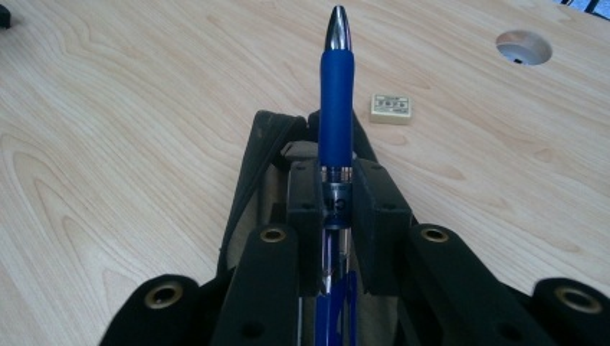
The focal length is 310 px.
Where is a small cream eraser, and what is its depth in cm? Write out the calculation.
Position in the image: (390, 107)
Opposite edges: (370, 108), (410, 111)
Apparent size = √((410 - 370)² + (111 - 108)²) = 40 px
Physical size ≈ 3.2 cm
Distance = focal length · physical size / apparent size = 310 · 3.2 / 40 = 24.8 cm
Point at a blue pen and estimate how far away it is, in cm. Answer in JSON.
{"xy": [335, 108], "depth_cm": 10.6}
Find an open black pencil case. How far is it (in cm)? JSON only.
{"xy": [262, 154], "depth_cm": 17.4}
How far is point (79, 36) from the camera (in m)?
0.338
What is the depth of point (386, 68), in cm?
29.5
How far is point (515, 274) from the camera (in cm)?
20.2
